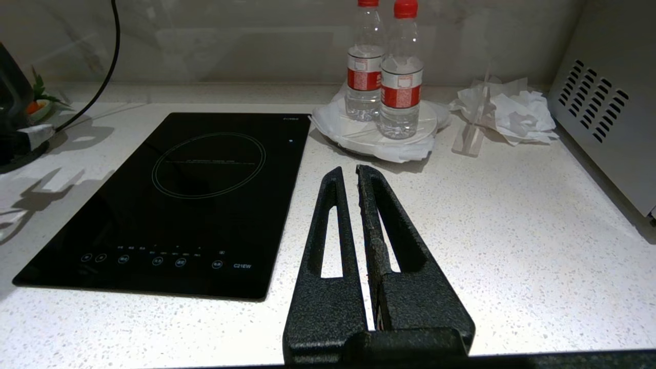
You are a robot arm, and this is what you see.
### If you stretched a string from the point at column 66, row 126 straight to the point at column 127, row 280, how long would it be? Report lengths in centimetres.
Approximately 47.8 cm.

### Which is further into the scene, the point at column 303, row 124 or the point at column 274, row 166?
The more distant is the point at column 303, row 124.

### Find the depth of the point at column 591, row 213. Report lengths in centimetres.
44.9 cm or so.

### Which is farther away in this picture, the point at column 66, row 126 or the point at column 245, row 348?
The point at column 66, row 126 is farther.

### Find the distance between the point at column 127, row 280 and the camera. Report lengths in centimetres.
About 38.0 cm from the camera.

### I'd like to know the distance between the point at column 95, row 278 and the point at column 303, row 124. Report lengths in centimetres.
About 40.9 cm apart.

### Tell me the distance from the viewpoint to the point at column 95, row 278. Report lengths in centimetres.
Maybe 38.4 cm.

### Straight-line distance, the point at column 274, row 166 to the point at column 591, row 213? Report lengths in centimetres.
Around 46.2 cm.

